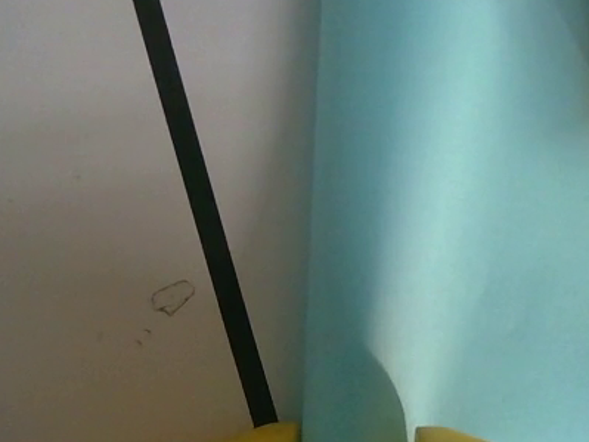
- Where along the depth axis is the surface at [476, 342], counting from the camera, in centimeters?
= 10.5
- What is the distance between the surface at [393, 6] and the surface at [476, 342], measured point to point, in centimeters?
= 6.2
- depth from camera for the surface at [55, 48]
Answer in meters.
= 0.083
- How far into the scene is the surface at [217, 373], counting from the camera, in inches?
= 3.5
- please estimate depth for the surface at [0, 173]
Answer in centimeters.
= 8.0
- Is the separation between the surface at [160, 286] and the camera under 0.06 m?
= No.
